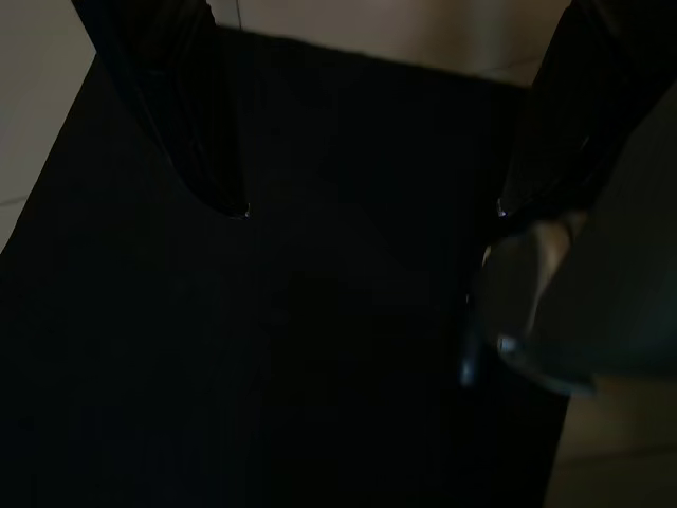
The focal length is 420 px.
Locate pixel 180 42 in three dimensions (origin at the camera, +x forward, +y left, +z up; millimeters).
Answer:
(71, 28, 38)

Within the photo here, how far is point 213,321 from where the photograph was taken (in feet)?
2.011

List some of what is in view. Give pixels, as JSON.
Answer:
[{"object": "black mat", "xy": [318, 370]}]

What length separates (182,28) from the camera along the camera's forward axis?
0.236 feet

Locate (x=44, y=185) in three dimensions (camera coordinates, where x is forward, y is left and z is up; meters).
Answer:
(0.745, 0.533, 0.136)

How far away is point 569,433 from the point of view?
1.815ft

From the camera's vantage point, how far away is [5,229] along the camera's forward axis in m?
0.700

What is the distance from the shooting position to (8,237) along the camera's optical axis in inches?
27.72

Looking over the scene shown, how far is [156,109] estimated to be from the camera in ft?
0.232

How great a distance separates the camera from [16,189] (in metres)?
0.726

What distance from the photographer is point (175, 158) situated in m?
0.081
